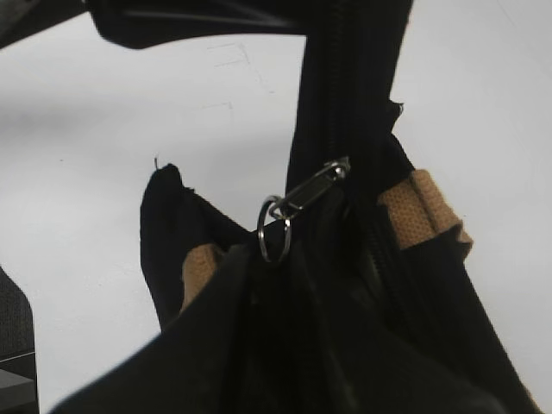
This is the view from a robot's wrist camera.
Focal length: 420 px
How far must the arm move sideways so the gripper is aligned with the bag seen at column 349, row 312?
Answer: 0.6 inches right, more or less.
